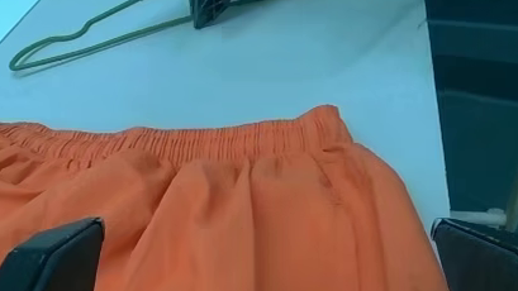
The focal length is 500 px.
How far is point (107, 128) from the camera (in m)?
0.37
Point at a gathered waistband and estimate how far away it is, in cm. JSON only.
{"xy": [318, 129], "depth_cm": 29.3}
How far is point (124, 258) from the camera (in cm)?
26.1
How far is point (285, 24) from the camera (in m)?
0.41
